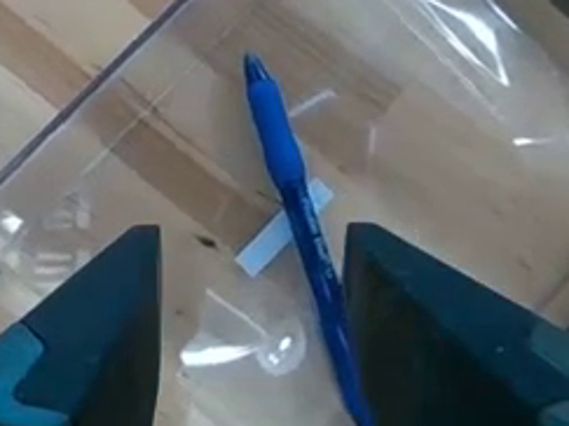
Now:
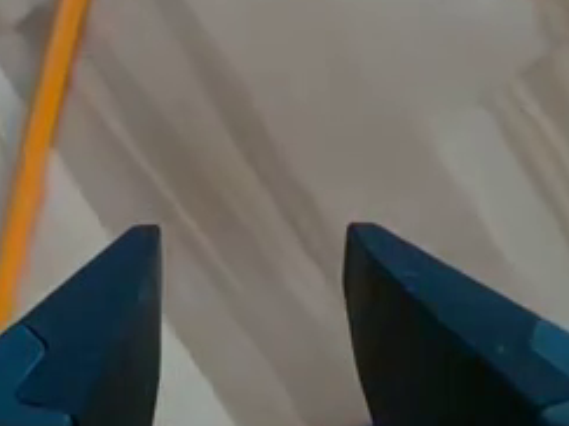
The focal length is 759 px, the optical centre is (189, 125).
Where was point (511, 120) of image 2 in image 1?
out of view
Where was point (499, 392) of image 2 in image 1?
on the gripper
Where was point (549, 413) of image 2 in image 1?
on the gripper
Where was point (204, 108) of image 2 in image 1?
out of view
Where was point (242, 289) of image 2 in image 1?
out of view
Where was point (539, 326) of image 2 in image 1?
on the gripper
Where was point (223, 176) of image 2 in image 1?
out of view
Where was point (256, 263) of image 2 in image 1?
out of view
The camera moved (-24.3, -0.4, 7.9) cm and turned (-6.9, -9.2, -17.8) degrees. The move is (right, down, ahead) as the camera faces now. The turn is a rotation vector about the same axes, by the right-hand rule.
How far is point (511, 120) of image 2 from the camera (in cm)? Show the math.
Same point in image 1: out of view, so can't triangulate
Estimated depth ≈ 20.1 cm
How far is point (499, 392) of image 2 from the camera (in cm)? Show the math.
Same point in image 1: it moves with the camera, so can't triangulate
Estimated depth ≈ 6.5 cm
